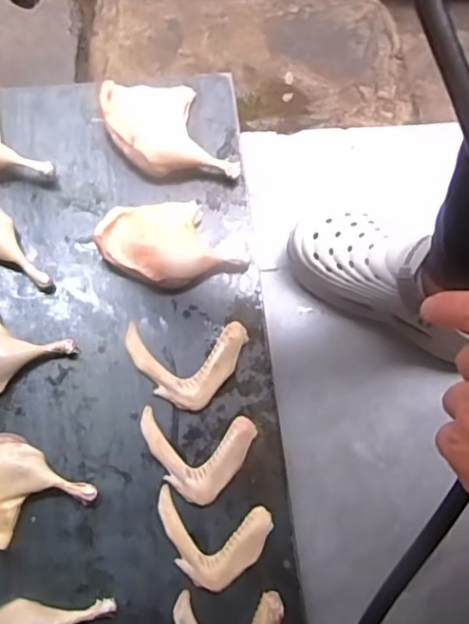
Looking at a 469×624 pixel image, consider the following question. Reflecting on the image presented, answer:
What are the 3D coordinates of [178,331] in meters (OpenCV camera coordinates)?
(-0.061, 0.022, 0.633)

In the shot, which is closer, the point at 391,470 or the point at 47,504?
the point at 47,504

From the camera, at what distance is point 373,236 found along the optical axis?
0.690 metres

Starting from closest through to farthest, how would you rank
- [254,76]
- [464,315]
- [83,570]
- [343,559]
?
[464,315] < [83,570] < [343,559] < [254,76]

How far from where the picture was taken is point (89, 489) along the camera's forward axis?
0.548 metres

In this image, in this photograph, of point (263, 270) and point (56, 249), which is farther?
point (263, 270)

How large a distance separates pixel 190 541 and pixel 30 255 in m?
0.352

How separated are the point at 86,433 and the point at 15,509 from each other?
10.0 cm

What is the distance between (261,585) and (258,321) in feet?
0.902

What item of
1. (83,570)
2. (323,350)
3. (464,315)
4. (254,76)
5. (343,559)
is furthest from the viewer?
(254,76)

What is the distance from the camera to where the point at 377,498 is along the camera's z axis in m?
0.665

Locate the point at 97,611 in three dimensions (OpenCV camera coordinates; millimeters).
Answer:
(-131, 287, 529)

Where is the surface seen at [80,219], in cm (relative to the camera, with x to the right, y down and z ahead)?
(-17.7, -10.4, 66.5)

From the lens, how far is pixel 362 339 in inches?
28.48

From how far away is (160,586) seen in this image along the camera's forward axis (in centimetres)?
54.7

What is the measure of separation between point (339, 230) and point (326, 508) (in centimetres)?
31.7

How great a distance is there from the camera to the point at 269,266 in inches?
28.76

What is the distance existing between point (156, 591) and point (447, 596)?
0.350 metres

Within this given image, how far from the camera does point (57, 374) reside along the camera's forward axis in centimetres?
60.6

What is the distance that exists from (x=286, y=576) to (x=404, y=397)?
0.853 ft

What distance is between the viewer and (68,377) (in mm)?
605

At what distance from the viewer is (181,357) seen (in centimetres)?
62.2
